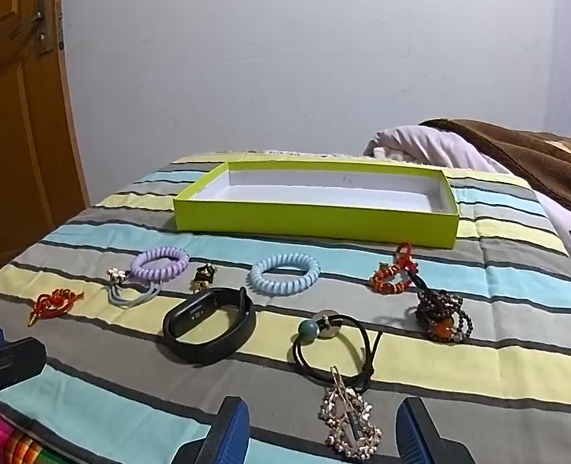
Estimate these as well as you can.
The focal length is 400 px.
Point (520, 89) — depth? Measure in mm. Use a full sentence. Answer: The estimated depth of point (520, 89) from the camera is 1553 mm.
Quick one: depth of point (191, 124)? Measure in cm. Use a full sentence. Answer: Point (191, 124) sits 142.2 cm from the camera.
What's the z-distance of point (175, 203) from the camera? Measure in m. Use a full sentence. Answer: The camera sees point (175, 203) at a depth of 0.395 m.
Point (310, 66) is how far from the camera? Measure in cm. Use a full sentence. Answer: From the viewpoint of this photo, point (310, 66) is 140.5 cm away.
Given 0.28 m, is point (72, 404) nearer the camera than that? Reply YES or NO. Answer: YES.
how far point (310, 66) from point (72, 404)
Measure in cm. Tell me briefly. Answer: Straight-line distance, point (310, 66) to point (72, 404): 142.1 cm.
